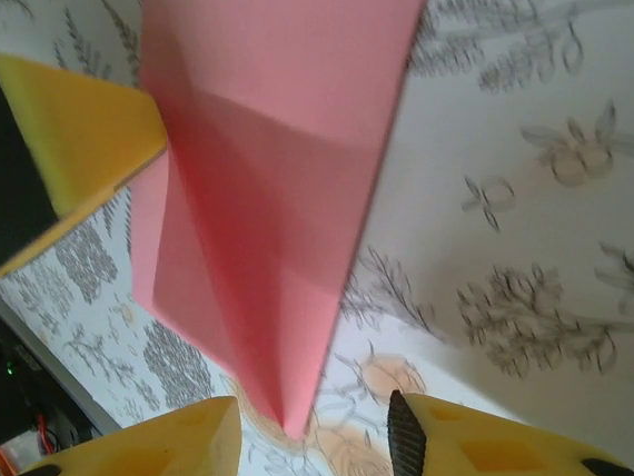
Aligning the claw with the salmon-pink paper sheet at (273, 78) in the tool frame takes 1.1 centimetres to the left and 6.4 centimetres up.
